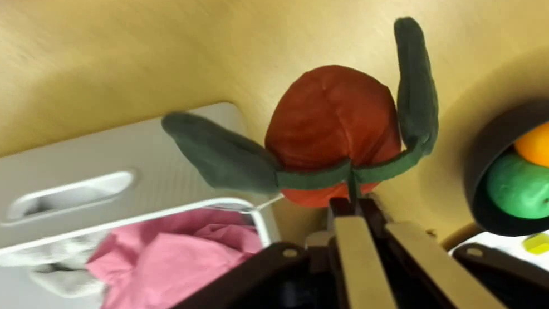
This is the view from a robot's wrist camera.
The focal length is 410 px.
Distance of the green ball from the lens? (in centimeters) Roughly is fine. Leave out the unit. 43
